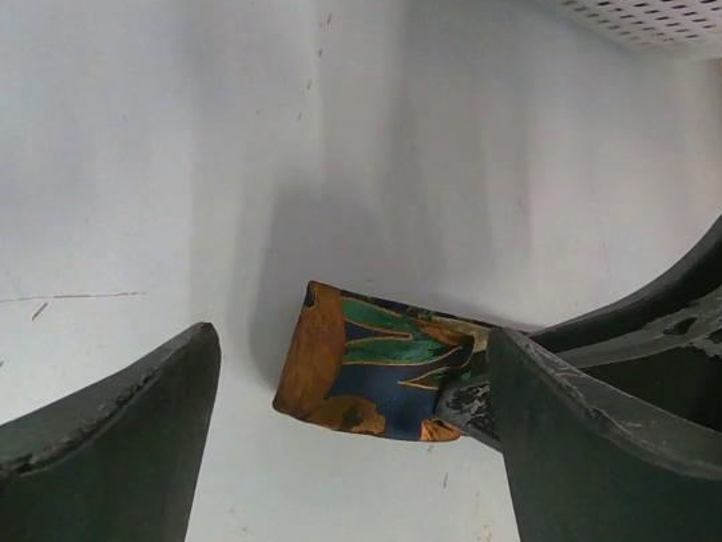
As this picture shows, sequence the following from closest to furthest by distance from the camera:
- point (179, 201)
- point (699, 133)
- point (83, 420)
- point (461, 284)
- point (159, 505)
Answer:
point (83, 420), point (159, 505), point (179, 201), point (461, 284), point (699, 133)

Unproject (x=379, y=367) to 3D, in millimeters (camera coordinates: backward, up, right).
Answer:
(-193, -32, 6)

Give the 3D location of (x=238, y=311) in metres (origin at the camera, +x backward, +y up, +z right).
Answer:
(-0.206, -0.014, -0.044)

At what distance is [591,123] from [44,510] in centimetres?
34.3

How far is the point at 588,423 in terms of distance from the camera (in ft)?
0.28

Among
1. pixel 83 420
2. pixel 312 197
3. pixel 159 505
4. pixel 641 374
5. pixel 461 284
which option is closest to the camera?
pixel 83 420

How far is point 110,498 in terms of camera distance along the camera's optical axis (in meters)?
0.09

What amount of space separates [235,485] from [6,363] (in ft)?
0.28

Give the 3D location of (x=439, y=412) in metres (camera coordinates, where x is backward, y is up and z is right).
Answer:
(-0.194, -0.048, 0.026)

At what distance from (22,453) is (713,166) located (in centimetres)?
47.6

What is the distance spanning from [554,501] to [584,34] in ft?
1.05

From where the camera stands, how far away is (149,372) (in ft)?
0.35

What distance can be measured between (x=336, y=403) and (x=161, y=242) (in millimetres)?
79

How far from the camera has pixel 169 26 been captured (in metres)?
0.20

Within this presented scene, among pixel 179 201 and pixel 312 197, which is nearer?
pixel 179 201

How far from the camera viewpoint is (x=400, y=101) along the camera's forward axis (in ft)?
0.84

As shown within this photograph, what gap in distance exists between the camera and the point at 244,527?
0.20 metres

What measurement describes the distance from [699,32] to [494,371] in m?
0.28

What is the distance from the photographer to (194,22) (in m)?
0.20

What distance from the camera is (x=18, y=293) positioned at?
167 millimetres

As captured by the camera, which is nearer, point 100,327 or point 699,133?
point 100,327

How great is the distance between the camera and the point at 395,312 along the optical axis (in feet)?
0.66

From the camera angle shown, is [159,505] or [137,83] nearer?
[159,505]
